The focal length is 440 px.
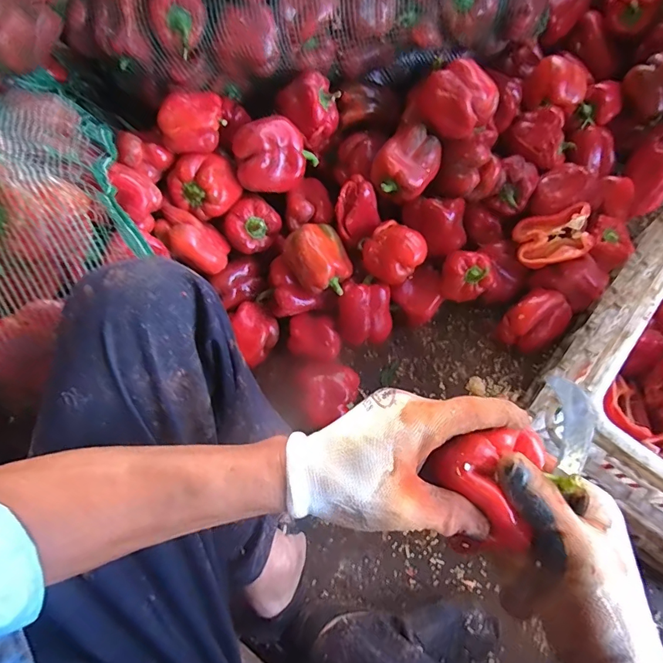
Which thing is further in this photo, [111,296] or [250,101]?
[250,101]

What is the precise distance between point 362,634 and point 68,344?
450 mm

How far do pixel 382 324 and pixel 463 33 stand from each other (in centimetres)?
46.4

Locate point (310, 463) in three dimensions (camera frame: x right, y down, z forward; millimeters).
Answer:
(-14, 87, 290)

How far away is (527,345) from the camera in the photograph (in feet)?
2.366

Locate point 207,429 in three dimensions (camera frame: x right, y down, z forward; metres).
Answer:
(-0.102, 0.080, 0.363)

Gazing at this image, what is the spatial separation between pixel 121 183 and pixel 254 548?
482 millimetres

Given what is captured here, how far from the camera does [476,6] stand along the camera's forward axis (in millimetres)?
657

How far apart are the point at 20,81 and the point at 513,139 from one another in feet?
2.722

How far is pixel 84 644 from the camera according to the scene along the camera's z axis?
0.334 meters

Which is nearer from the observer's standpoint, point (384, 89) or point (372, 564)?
point (372, 564)

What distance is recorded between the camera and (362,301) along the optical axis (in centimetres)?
66.0

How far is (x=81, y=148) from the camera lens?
559 millimetres

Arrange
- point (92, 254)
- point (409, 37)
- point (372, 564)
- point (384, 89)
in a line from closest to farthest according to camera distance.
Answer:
point (92, 254) < point (372, 564) < point (409, 37) < point (384, 89)

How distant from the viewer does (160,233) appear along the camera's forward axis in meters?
0.642

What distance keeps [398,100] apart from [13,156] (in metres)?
0.615

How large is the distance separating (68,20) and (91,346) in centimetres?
70.1

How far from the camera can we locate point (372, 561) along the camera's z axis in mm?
643

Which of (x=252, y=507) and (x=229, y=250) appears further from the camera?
(x=229, y=250)

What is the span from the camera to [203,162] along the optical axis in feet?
2.133

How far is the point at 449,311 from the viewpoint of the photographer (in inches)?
30.13

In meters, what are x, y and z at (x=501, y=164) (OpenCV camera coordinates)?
(0.264, -0.260, 0.686)

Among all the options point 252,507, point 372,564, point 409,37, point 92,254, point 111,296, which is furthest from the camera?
point 409,37
